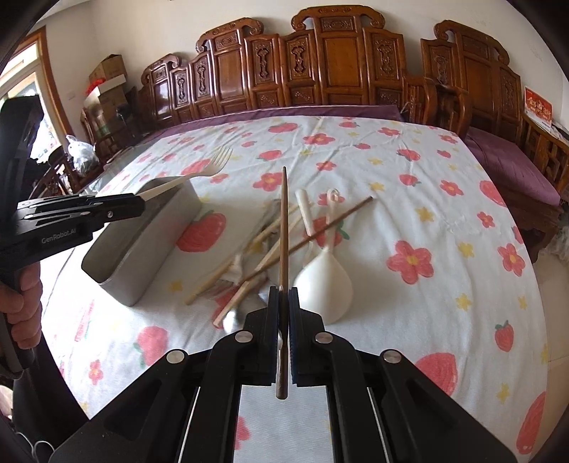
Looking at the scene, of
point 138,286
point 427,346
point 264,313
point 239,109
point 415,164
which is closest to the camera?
point 264,313

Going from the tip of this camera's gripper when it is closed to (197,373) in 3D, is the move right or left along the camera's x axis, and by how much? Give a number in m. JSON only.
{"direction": "left", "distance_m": 0.033}

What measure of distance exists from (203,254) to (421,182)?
13.44 inches

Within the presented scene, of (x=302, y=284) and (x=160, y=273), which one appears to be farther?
(x=160, y=273)

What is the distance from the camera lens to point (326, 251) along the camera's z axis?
222 mm

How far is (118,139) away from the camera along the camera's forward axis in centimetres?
134.5

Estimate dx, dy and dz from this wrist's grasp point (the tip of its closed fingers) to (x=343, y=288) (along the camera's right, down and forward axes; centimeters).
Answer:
(5.2, 0.6, 5.7)

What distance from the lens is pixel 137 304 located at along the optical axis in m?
0.226

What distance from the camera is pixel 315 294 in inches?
7.53

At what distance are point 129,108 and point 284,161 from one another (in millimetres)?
1901

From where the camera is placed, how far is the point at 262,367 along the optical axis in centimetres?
6.9

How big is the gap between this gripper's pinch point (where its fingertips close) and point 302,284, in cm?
7.5

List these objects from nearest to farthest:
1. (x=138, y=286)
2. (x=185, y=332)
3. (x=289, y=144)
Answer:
1. (x=185, y=332)
2. (x=138, y=286)
3. (x=289, y=144)

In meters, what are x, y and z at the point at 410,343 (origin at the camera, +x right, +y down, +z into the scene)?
(0.111, 0.090, 0.154)

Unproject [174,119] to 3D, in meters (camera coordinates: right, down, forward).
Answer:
(-0.889, -0.979, 1.428)

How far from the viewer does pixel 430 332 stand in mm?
154

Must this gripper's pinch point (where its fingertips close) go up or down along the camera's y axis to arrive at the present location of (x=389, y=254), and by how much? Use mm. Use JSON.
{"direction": "up", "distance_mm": 21}

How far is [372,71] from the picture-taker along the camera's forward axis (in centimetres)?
83.2

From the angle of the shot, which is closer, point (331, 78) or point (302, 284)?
point (302, 284)

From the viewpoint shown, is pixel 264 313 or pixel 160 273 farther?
pixel 160 273

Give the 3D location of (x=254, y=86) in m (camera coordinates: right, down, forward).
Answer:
(-0.179, -0.951, 1.103)

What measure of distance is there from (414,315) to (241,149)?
18.41 inches

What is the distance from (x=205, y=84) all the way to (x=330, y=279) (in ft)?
5.289

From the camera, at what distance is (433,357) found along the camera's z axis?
13.8cm

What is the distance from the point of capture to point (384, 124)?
47.7 centimetres

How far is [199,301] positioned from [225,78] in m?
1.475

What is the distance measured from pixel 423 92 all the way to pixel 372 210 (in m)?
0.674
